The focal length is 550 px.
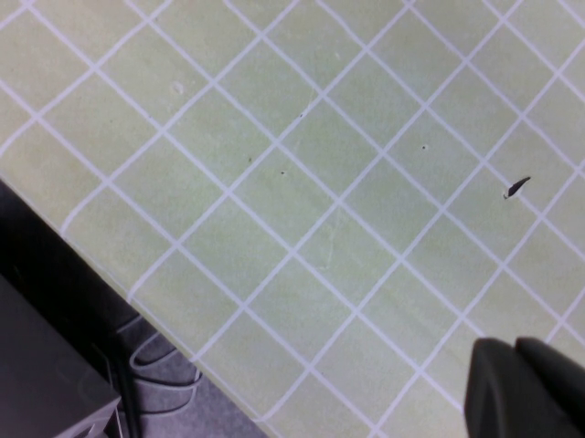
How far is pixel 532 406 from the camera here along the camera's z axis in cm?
8.8

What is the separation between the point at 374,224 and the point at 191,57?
0.14 meters

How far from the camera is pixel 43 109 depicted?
0.963ft

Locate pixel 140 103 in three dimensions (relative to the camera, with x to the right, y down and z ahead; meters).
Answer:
(-0.082, -0.070, 0.304)

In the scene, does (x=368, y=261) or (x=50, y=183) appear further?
(x=368, y=261)

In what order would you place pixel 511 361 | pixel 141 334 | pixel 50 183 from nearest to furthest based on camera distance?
pixel 511 361 → pixel 50 183 → pixel 141 334

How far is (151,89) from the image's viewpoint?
30.6 cm

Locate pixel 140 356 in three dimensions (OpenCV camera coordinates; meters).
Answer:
(-0.186, 0.155, 0.688)

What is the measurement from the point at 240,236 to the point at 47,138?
11.3cm

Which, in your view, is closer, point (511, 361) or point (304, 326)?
point (511, 361)

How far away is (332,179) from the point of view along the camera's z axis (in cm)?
31.9

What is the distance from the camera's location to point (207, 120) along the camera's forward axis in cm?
31.0

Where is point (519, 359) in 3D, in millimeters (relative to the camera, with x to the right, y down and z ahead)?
(42, 24, 103)

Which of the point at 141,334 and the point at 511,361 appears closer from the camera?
the point at 511,361

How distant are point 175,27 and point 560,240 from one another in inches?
10.29

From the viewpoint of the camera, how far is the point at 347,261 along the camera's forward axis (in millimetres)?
315

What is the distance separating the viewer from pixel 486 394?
4.11 inches

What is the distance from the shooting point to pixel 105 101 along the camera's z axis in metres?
0.30

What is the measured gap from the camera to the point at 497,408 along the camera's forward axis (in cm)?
9.7

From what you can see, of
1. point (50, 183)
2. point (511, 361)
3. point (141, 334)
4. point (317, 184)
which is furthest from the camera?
point (141, 334)

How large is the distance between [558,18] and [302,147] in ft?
0.64

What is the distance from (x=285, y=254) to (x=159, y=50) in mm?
133

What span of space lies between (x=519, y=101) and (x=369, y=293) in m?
0.16
